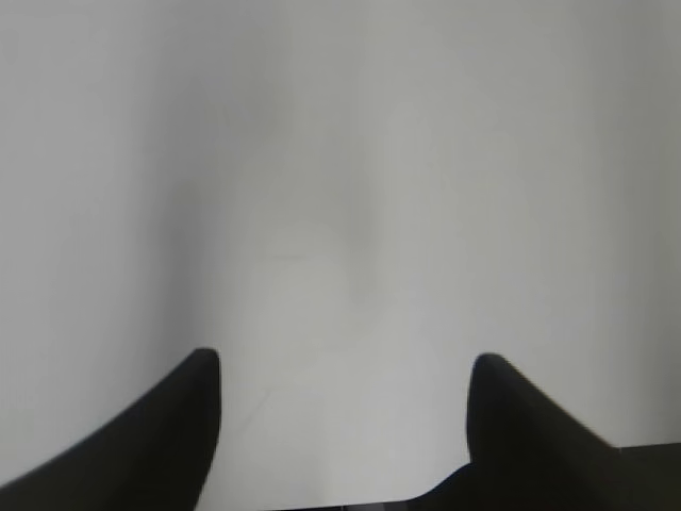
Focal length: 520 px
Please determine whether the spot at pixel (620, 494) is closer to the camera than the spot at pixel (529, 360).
yes
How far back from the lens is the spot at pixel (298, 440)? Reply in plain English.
Looks like 14.4 in.
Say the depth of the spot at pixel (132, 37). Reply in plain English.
It's roughly 15.2 in from the lens.
